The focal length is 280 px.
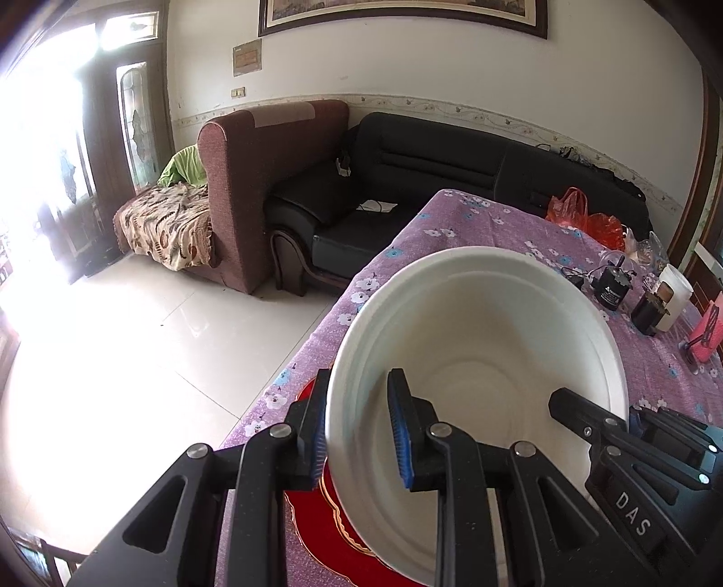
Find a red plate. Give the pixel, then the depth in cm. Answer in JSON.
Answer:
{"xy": [326, 533], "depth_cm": 11.6}

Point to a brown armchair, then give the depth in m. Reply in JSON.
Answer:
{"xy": [253, 189], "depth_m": 1.087}

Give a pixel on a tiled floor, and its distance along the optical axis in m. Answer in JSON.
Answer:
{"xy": [136, 343], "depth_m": 1.136}

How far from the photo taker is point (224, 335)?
4.046 feet

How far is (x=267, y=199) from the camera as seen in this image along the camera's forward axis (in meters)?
1.183

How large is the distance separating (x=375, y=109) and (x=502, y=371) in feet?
5.936

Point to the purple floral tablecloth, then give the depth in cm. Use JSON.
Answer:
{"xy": [452, 225], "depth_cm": 45.7}

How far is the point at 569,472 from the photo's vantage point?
98 mm

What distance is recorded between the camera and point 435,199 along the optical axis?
0.556 metres

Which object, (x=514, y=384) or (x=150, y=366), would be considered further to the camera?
(x=150, y=366)

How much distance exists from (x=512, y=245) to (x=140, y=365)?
1563 millimetres

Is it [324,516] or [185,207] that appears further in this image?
[185,207]

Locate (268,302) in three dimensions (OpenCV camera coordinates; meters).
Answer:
(-0.486, -0.008, 1.408)

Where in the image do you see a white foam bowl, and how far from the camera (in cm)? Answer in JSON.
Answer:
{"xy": [488, 343], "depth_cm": 14.8}

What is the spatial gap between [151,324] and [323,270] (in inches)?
41.31

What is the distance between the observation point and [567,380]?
0.408 feet

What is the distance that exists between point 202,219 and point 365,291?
4.156ft

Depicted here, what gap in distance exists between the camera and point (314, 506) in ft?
0.424

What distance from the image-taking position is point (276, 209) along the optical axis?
117.6cm

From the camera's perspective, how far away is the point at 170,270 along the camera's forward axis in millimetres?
1581

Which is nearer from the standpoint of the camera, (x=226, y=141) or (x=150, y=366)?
(x=226, y=141)

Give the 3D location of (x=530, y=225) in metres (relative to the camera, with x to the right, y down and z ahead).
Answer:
(0.372, -0.173, 0.512)
